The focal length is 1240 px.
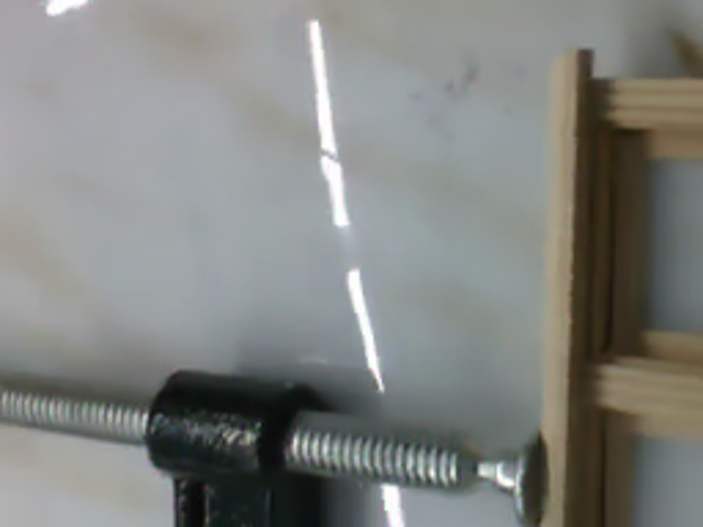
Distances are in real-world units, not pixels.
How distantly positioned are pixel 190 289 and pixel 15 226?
0.221 ft

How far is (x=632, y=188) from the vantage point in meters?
0.27

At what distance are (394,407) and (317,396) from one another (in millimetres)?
22

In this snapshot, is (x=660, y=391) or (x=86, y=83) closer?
(x=660, y=391)

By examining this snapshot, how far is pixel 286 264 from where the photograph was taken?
33.6 cm

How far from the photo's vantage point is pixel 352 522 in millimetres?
332

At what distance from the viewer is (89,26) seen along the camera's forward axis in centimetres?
36.6

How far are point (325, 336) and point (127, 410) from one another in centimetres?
5.7

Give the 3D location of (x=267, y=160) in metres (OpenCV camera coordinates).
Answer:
(-0.022, -0.027, 0.336)

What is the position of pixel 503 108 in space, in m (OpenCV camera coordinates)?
(0.036, -0.037, 0.295)

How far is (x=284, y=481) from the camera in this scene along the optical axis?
32.0 cm

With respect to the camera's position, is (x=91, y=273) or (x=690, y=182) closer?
(x=690, y=182)

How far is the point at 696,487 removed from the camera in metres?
0.27

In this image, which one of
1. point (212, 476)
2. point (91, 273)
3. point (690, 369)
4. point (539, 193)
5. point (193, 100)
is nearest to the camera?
point (690, 369)

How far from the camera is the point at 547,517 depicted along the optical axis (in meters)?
0.28

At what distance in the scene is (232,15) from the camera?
33.7 centimetres

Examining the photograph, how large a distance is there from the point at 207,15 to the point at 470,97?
83 millimetres

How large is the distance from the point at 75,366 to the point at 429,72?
14.7cm

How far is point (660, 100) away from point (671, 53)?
20 millimetres

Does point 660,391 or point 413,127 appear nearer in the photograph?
point 660,391

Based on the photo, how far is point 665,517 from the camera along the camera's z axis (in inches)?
10.96

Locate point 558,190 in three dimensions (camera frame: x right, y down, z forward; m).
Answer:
(0.044, -0.016, 0.265)

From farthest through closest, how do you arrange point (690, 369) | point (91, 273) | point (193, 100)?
point (91, 273) → point (193, 100) → point (690, 369)
